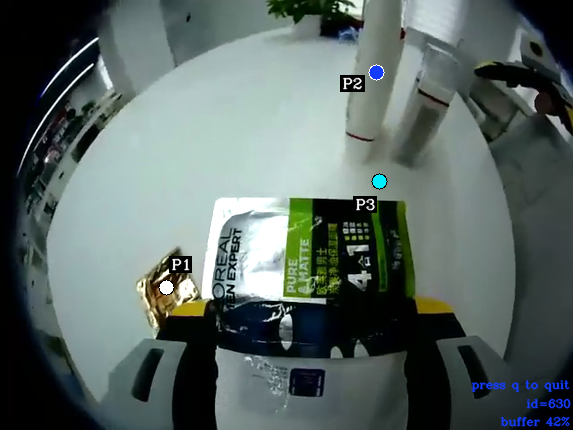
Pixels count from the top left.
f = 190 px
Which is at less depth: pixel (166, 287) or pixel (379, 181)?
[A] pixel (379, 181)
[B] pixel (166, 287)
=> B
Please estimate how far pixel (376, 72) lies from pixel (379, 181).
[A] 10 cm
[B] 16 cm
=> A
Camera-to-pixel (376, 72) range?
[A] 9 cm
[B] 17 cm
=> A
